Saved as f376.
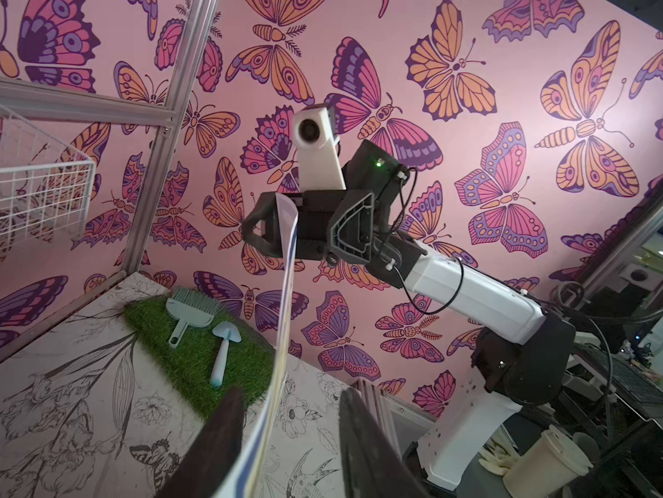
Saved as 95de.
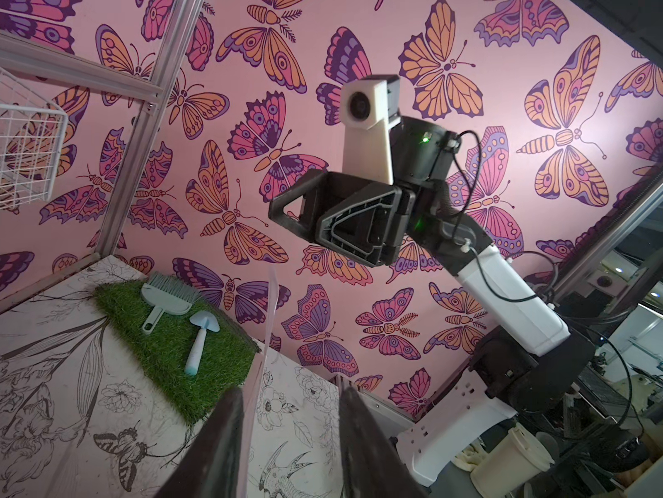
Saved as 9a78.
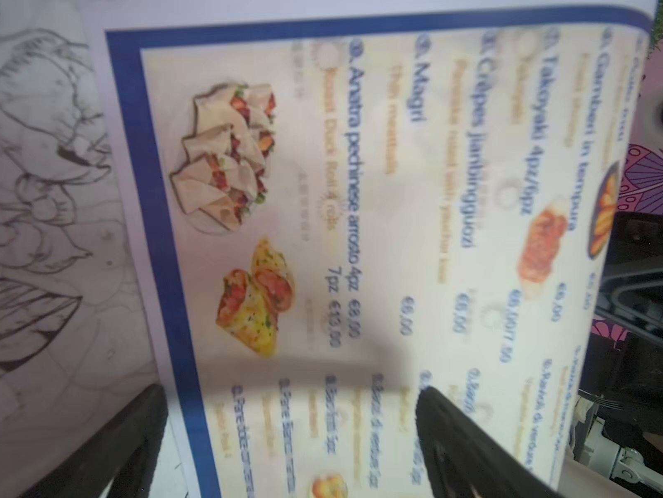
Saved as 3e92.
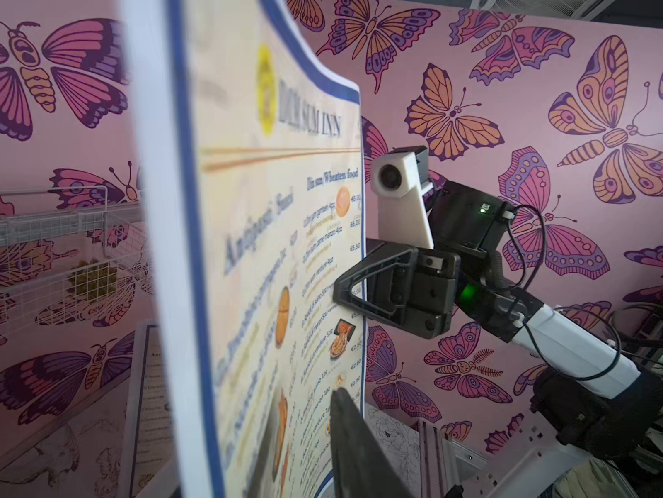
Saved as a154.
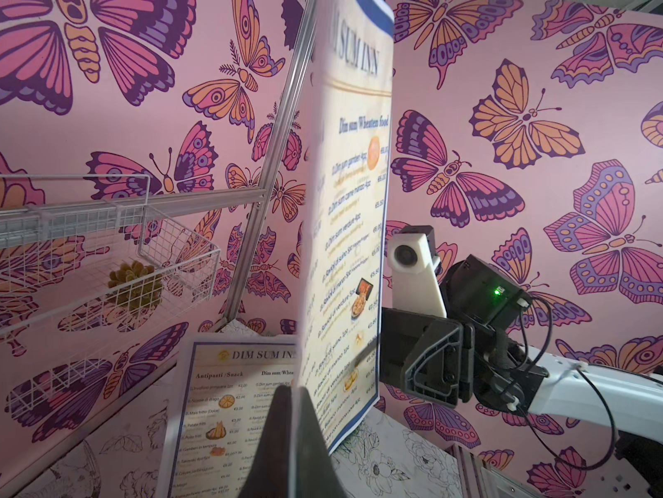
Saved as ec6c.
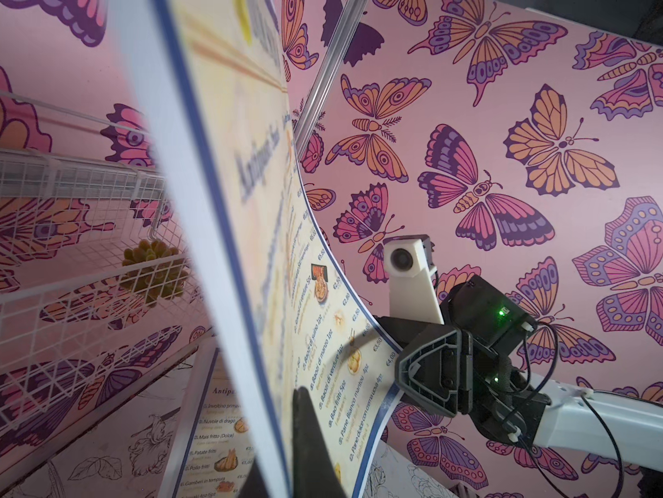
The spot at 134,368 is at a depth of 500 millimetres.
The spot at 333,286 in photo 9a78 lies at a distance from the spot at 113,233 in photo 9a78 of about 69 millimetres.
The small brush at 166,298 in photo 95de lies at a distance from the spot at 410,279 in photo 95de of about 601 millimetres.
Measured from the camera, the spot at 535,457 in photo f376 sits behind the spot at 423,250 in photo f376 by 401 millimetres.
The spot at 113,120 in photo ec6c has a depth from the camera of 275 millimetres.
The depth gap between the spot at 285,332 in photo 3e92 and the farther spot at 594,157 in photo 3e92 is 505 millimetres.
